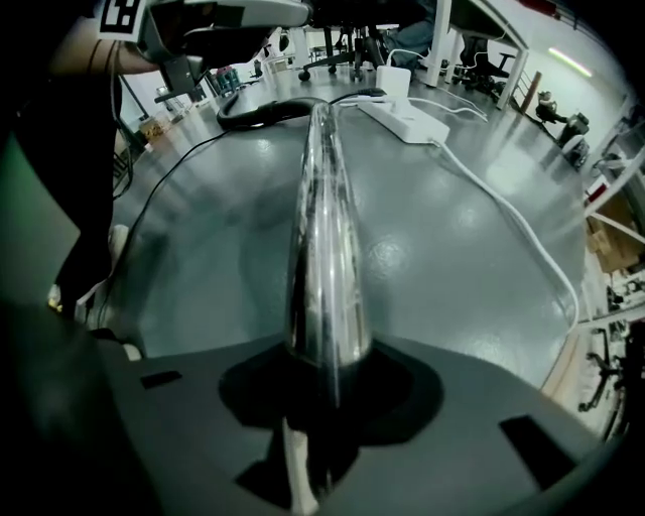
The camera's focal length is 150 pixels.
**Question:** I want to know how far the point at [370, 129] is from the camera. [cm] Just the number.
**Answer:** 21.9

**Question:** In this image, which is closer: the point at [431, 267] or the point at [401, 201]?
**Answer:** point at [431, 267]

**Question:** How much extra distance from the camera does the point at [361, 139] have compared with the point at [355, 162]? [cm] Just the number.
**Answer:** 2.8

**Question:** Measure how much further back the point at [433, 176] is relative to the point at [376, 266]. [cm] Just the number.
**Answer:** 4.7

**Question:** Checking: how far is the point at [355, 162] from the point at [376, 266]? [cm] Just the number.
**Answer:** 14.0

